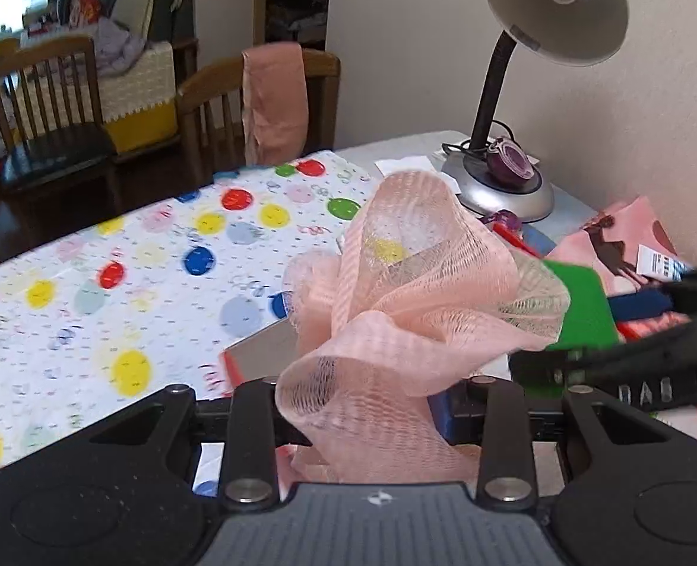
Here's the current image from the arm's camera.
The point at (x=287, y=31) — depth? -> I'd estimate 2744 mm.
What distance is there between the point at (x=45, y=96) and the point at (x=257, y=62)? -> Best guess: 1009 mm.
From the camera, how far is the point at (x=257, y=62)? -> The depth is 902 mm.
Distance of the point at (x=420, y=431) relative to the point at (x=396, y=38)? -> I'd say 919 mm.
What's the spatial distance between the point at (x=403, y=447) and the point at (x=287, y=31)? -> Somewhere around 3225 mm.
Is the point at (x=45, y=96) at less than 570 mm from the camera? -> no
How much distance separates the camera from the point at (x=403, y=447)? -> The depth is 101 mm.
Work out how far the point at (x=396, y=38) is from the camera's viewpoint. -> It's 833 mm away.
